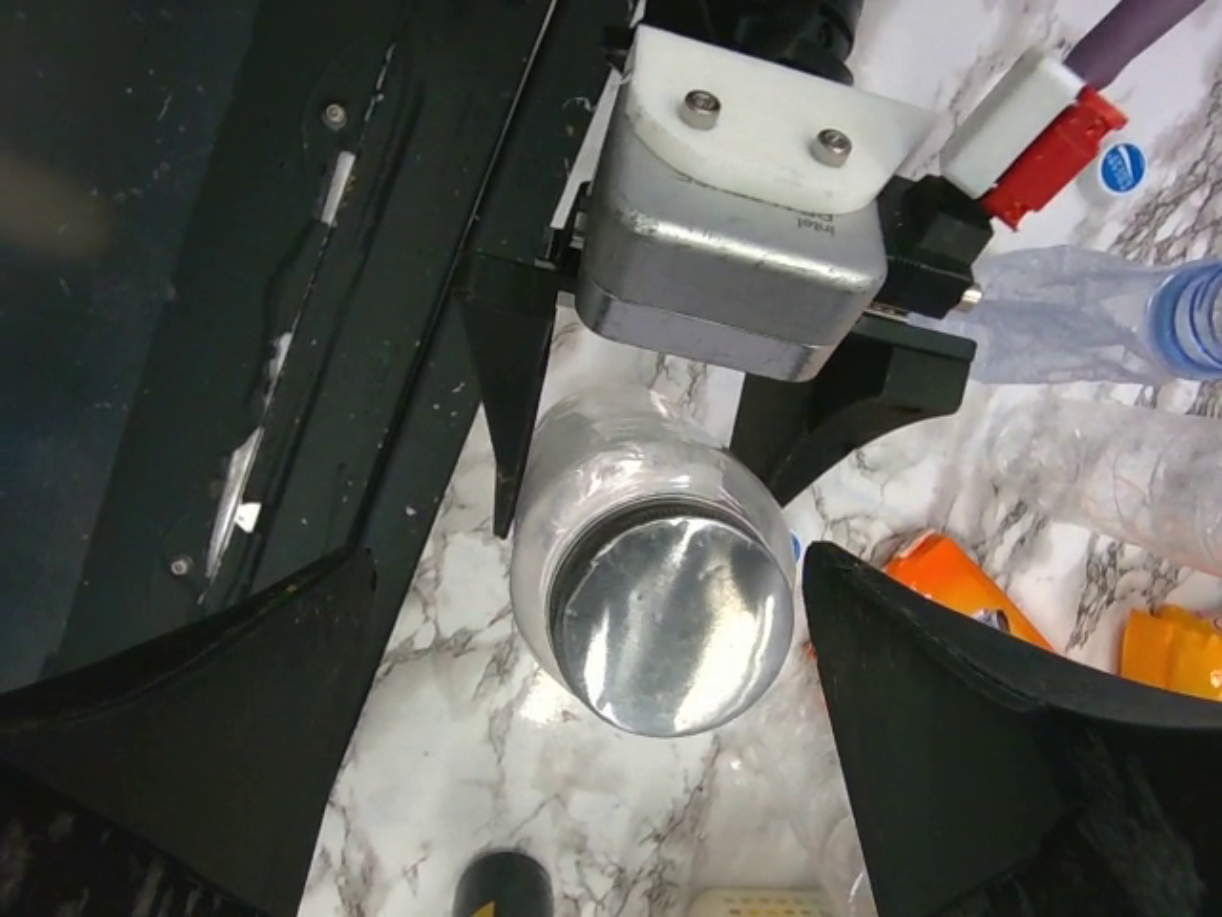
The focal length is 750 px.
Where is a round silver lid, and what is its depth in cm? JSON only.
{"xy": [673, 602], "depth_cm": 15.6}
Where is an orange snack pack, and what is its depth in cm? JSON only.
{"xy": [936, 568], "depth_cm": 40.7}
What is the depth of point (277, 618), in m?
0.108
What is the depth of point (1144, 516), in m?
0.312
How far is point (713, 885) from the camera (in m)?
0.451
